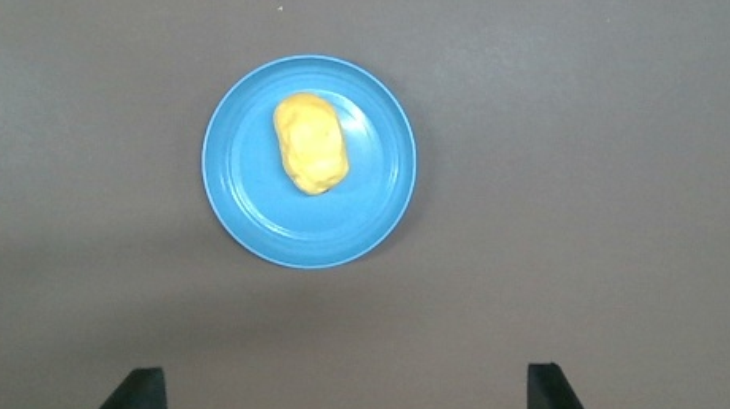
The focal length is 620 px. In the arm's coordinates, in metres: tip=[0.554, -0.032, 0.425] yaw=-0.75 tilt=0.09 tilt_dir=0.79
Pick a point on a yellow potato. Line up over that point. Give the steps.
Yellow potato: at (311, 141)
Going straight down, the gripper lands at: (371, 206)
Offset right in the image ≈ -0.050 m
Offset up in the image ≈ 0.063 m
Image right, in the arm's axes = (cos(yaw), sin(yaw)) = (cos(-0.75), sin(-0.75)) = (0.732, -0.682)
Image up, in the arm's axes = (-sin(yaw), cos(yaw)) = (0.682, 0.732)
Move = offset right × image right + offset up × image up = -0.050 × (0.732, -0.682) + 0.063 × (0.682, 0.732) = (0.006, 0.080) m
Target = tip + move = (0.554, -0.032) + (0.006, 0.080) = (0.560, 0.048) m
Length of the move = √(0.006² + 0.080²) = 0.080 m
Already lined up (within 0.02 m)? 0.080 ≥ 0.02, so no
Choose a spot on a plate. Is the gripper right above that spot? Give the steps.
Plate: at (300, 230)
Going straight down, the gripper lands at: (371, 206)
Offset right in the image ≈ -0.067 m
Offset up in the image ≈ -0.022 m
Image right, in the arm's axes = (cos(yaw), sin(yaw)) = (cos(-0.75), sin(-0.75)) = (0.732, -0.682)
Image up, in the arm's axes = (-sin(yaw), cos(yaw)) = (0.682, 0.732)
Move = offset right × image right + offset up × image up = -0.067 × (0.732, -0.682) + (-0.022) × (0.682, 0.732) = (-0.064, 0.030) m
Target = tip + move = (0.554, -0.032) + (-0.064, 0.030) = (0.490, -0.002) m
Length of the move = √((-0.064)² + 0.030²) = 0.071 m
Lined up (within 0.02 m)? 0.071 ≥ 0.02, so no
